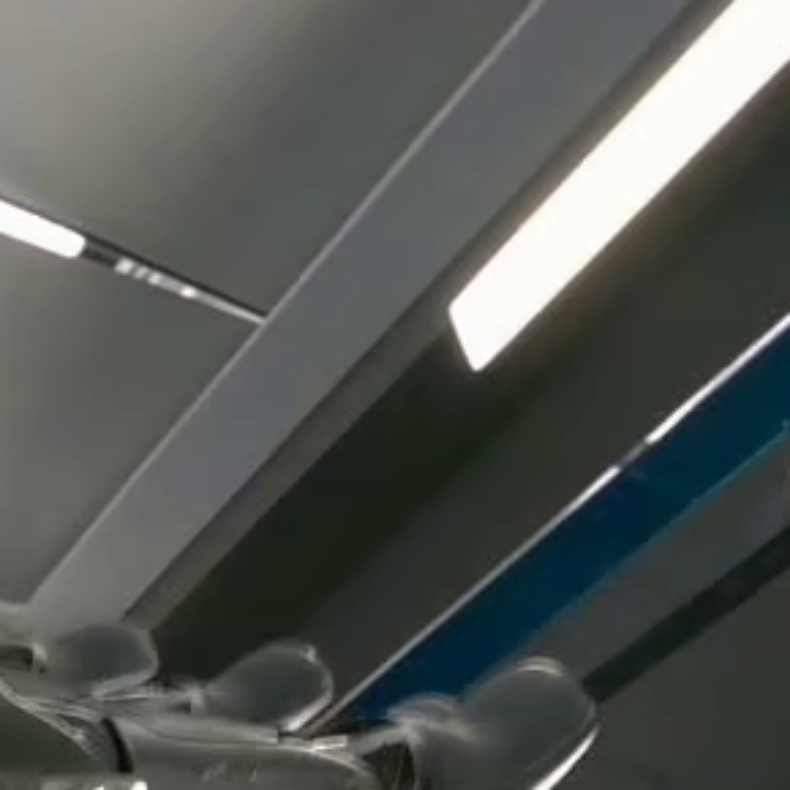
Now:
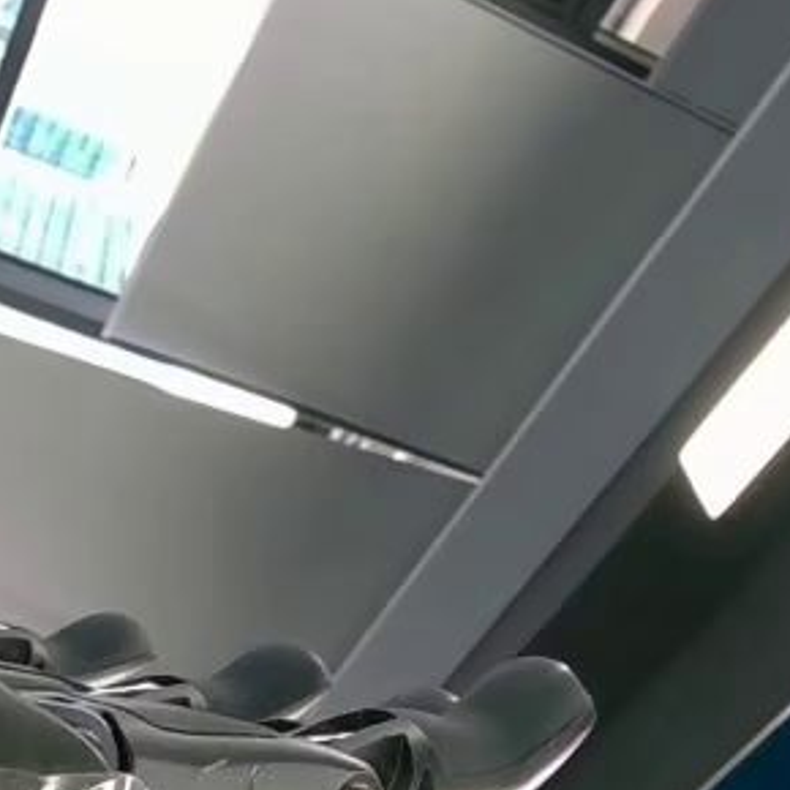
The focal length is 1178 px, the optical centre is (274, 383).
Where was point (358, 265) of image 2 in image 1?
[156, 96]
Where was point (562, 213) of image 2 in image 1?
[364, 61]
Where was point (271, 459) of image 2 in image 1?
[56, 291]
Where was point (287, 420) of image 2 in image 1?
[74, 249]
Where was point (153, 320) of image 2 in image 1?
out of view
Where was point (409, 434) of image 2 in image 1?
[196, 270]
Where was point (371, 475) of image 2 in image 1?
[158, 311]
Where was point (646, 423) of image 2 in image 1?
[427, 274]
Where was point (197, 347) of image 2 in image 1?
out of view
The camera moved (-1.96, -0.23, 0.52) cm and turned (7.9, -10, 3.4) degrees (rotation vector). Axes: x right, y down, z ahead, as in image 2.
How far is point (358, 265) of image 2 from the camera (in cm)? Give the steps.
Same point in image 1: (156, 96)
Lens distortion: small
Without the rotation = (156, 96) rotated by (-7.9, 10, -3.4) degrees = (351, 266)
Parallax in x = 351 - 358 = -7 px, too small to triangulate
Depth by eye ≈ 360.5 cm
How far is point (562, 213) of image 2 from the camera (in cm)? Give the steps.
Same point in image 1: (364, 61)
Lens distortion: small
Without the rotation = (364, 61) rotated by (-7.9, 10, -3.4) degrees = (556, 213)
Parallax in x = 556 - 562 = -6 px, too small to triangulate
Depth by eye ≈ 357.3 cm
